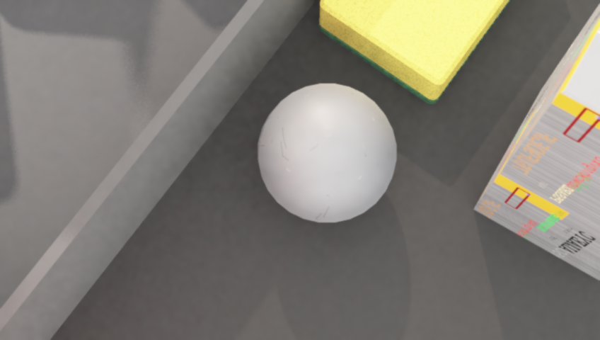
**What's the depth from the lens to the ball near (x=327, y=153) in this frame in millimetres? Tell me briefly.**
Roughly 453 millimetres from the viewpoint.

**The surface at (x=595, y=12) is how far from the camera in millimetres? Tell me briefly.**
414 millimetres.

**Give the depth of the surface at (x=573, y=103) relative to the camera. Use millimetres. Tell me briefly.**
338 millimetres from the camera.

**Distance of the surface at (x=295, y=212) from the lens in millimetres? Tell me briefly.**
477 millimetres, roughly.

